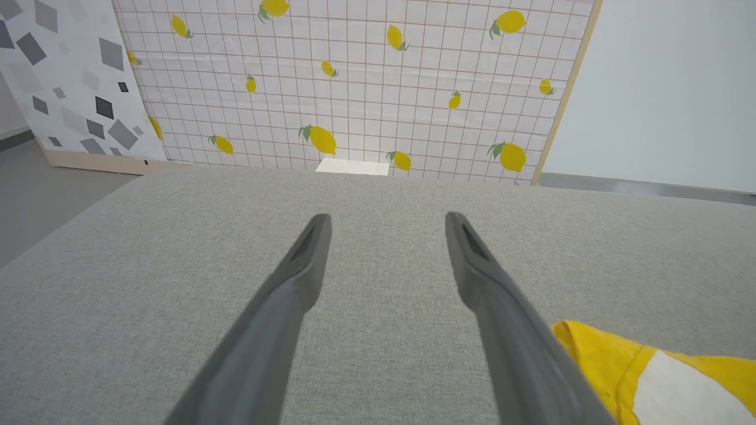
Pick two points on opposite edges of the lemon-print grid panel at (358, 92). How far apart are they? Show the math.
True size ≈ 127.3 cm
Edges: (140, 92), (570, 92)
Size in pixels = 570 − 140 = 430 px
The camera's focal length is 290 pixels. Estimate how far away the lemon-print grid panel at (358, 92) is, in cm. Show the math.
Distance from the camera = focal length × true size ÷ size in pixels = 290 × 127.3 ÷ 430 = 85.9 cm
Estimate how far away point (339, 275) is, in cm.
24.1
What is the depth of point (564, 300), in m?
0.23
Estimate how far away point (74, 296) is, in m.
0.22
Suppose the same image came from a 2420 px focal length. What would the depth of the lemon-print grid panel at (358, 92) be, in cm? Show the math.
Distance from the camera = focal length × true size ÷ size in pixels = 2420 × 127.3 ÷ 430 = 716.4 cm
